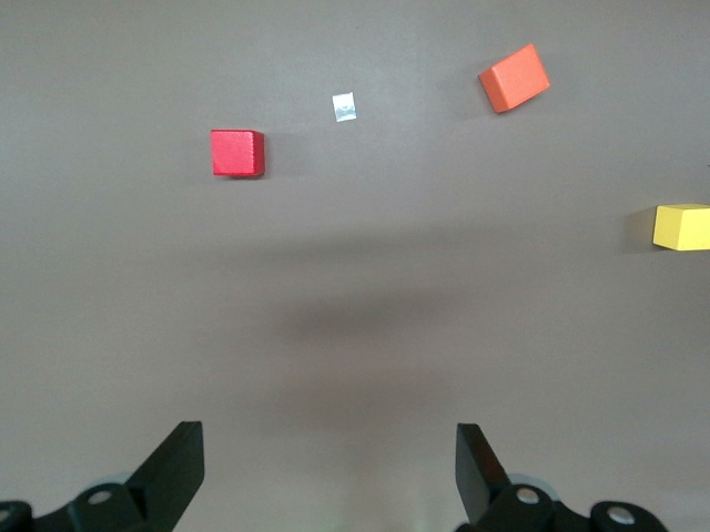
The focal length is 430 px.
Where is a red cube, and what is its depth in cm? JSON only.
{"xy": [239, 153], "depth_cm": 47.8}
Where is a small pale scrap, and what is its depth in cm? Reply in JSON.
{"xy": [344, 106], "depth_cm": 50.9}
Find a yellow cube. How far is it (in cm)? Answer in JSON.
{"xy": [681, 226], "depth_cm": 50.5}
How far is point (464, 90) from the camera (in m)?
0.505
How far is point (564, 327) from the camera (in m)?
0.583
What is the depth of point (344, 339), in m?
0.587
